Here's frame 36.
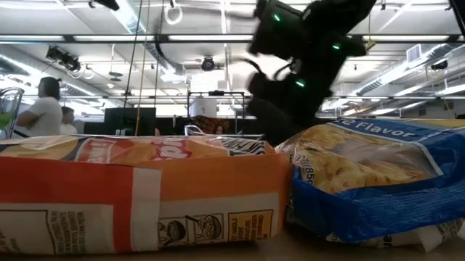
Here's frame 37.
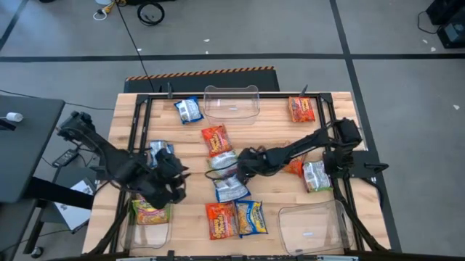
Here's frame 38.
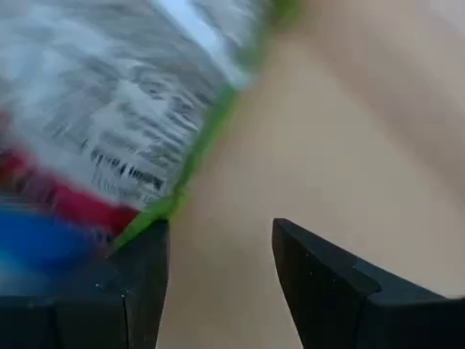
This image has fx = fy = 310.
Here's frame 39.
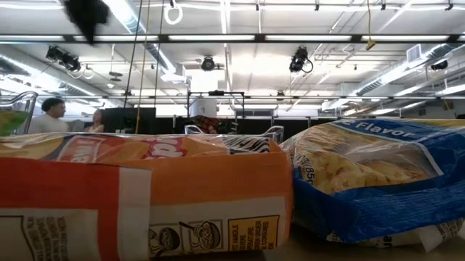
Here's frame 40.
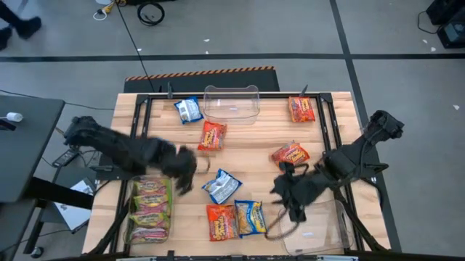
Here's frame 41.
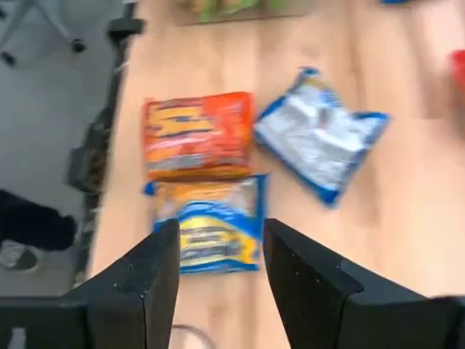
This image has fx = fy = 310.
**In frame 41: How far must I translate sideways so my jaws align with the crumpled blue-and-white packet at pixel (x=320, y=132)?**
0.132 m to the right

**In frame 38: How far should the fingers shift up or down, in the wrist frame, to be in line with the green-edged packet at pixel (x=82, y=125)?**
0.033 m up

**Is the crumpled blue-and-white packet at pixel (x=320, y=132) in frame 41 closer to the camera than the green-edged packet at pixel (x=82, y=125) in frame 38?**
No

